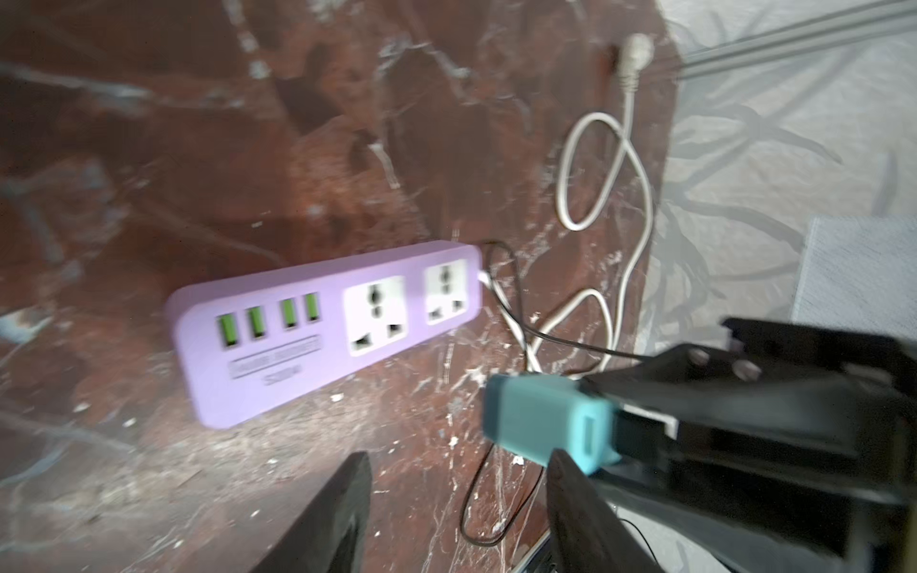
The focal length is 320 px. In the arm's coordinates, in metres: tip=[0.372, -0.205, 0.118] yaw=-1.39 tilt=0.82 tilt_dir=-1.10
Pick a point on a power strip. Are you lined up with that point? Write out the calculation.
Power strip: pixel (272, 333)
Going straight down, the gripper lands at: (330, 364)
Gap right in the picture: about -0.023 m
Gap up in the picture: about 0.021 m
Picture right, in the arm's axes = (cos(yaw), sin(yaw)) = (cos(-1.39), sin(-1.39)) = (0.180, -0.984)
Picture up, in the arm's axes = (-sin(yaw), cos(yaw)) = (0.984, 0.180)
Move = gap right * picture right + gap up * picture up = -0.023 * (0.180, -0.984) + 0.021 * (0.984, 0.180) = (0.017, 0.026) m
New position = tip + move = (0.372, -0.205) + (0.017, 0.026) = (0.389, -0.179) m
Distance to move = sqrt(0.017^2 + 0.026^2) = 0.031 m
Lined up (within 0.02 m)? 0.031 >= 0.02, so no
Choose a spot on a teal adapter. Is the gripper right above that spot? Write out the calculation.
Teal adapter: pixel (539, 414)
Going straight down, the gripper lands at: (330, 364)
Gap right in the picture: about 0.038 m
Gap up in the picture: about -0.001 m
Picture right, in the arm's axes = (cos(yaw), sin(yaw)) = (cos(-1.39), sin(-1.39)) = (0.180, -0.984)
Picture up, in the arm's axes = (-sin(yaw), cos(yaw)) = (0.984, 0.180)
Move = gap right * picture right + gap up * picture up = 0.038 * (0.180, -0.984) + (-0.001) * (0.984, 0.180) = (0.006, -0.038) m
New position = tip + move = (0.372, -0.205) + (0.006, -0.038) = (0.378, -0.243) m
Distance to move = sqrt(0.006^2 + (-0.038)^2) = 0.038 m
Lined up (within 0.02 m)? 0.038 >= 0.02, so no
